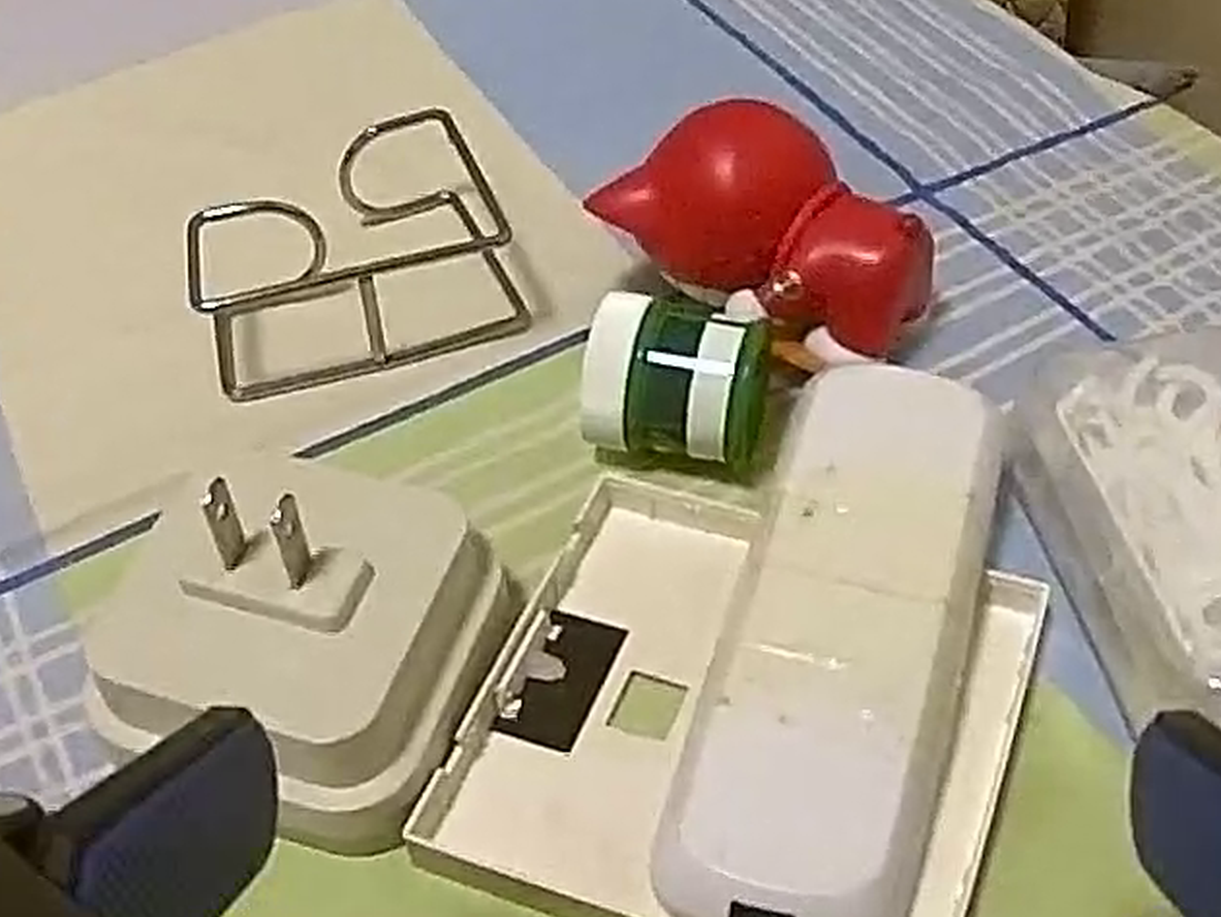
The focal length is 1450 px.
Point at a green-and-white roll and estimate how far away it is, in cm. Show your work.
Location: (681, 402)
Edges: (581, 366), (767, 392)
Apparent size = √((767 - 581)² + (392 - 366)²) = 188 px
True size ≈ 3.6 cm
Depth = focal length × true size / apparent size = 1450 × 3.6 / 188 = 27.8 cm
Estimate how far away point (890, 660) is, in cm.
23.2
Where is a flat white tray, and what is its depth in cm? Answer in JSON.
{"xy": [555, 807], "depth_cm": 23.4}
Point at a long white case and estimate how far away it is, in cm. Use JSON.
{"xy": [844, 675], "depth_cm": 23.1}
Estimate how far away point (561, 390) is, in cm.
30.9
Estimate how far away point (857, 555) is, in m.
0.246
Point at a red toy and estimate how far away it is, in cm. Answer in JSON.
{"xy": [768, 245], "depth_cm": 30.4}
